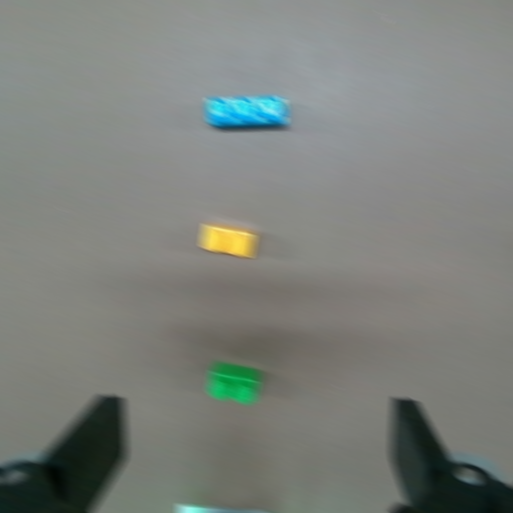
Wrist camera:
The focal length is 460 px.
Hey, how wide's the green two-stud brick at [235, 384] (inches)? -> 2.4 inches.
